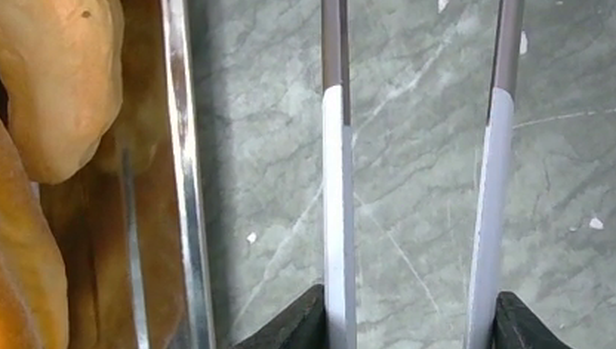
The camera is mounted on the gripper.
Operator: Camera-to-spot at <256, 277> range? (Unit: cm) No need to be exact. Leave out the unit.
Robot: 27
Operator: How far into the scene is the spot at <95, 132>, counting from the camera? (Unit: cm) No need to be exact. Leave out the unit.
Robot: 27
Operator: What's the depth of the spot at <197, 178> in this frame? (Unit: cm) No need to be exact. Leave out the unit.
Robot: 27
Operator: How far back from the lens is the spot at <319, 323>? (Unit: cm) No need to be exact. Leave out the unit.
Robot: 12
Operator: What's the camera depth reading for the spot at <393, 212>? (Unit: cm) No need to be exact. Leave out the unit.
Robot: 24
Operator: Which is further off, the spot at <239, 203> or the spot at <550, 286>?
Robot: spot at <239, 203>
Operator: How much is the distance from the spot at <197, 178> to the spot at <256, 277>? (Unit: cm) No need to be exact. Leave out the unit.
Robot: 5
